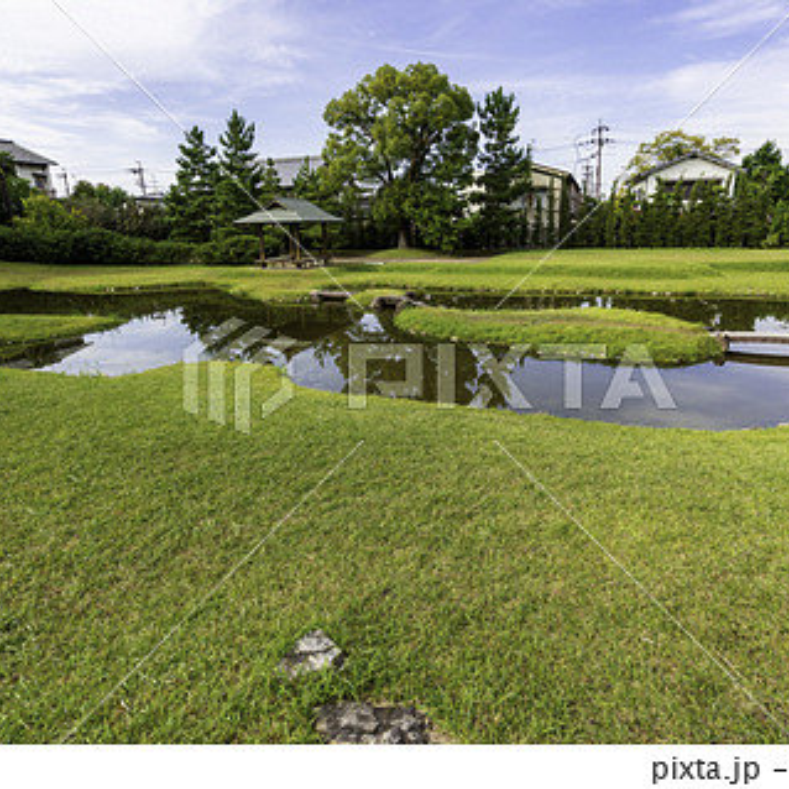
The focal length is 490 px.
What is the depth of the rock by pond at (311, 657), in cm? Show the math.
Opposite edges: (278, 667), (344, 651)
Real size ≈ 37.0 cm
Apparent size = √((344 - 278)² + (667 - 651)²) = 68 px
Distance from the camera = focal length · real size / apparent size = 490 · 37.0 / 68 = 266.6 cm
